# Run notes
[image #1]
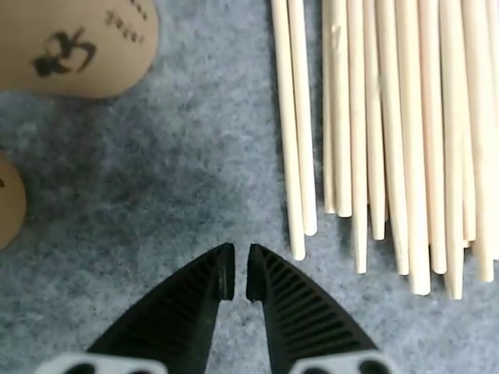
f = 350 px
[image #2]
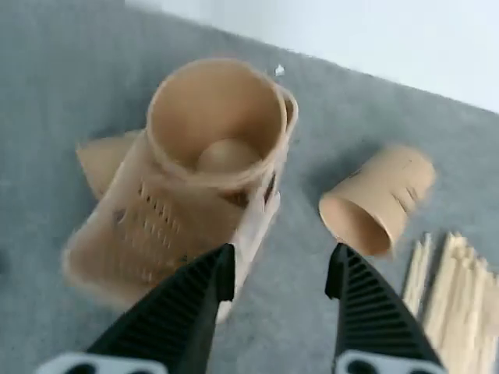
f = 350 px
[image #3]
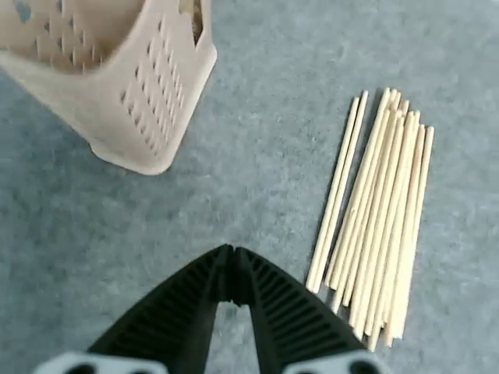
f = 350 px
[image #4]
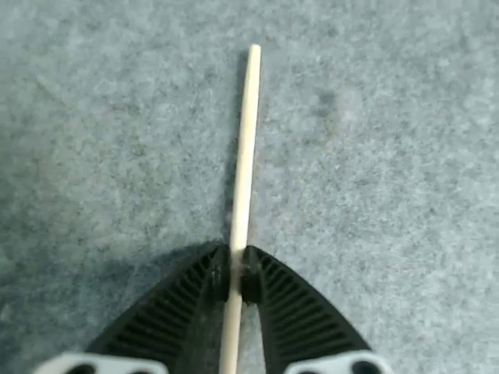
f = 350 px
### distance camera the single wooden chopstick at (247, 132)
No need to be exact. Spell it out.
Five inches

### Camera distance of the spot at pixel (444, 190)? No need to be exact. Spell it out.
Five inches

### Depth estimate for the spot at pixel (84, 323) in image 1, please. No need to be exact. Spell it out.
Six inches

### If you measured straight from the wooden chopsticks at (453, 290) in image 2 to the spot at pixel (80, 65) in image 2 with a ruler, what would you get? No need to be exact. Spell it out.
Eighteen inches

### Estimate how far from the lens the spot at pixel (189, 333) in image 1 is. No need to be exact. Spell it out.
Three inches

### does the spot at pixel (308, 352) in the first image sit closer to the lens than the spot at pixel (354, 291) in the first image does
Yep

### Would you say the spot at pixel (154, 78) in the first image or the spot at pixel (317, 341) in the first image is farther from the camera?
The spot at pixel (154, 78) in the first image

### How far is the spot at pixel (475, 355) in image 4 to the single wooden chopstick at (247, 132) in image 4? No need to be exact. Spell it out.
Four inches

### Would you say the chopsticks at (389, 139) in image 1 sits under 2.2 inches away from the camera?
Nope

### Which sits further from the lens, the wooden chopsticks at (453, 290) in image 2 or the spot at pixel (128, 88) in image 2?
The spot at pixel (128, 88) in image 2

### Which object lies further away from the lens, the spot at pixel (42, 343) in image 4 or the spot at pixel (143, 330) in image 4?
The spot at pixel (42, 343) in image 4

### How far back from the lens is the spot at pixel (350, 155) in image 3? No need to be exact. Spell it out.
Twelve inches

